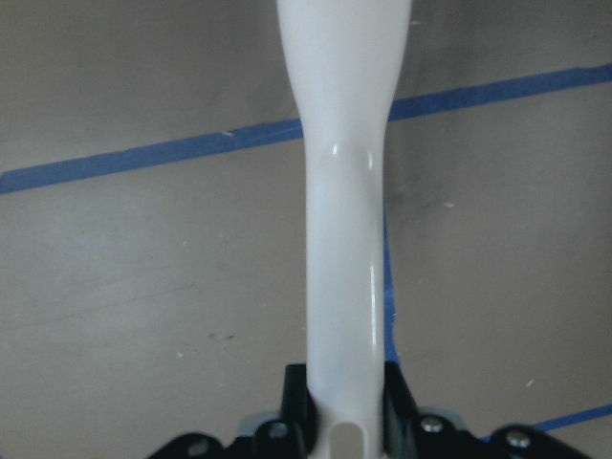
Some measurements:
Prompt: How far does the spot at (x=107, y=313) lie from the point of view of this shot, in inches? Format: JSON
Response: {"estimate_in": 9.3}

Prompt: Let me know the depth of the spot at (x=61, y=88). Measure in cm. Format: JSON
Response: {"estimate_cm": 19.4}

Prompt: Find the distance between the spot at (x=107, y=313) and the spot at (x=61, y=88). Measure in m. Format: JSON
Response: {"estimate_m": 0.114}

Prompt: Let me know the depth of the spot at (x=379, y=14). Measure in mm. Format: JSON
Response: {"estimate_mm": 129}

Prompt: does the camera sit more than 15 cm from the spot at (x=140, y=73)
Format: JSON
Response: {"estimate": true}

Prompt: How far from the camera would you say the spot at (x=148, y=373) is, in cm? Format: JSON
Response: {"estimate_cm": 25.2}

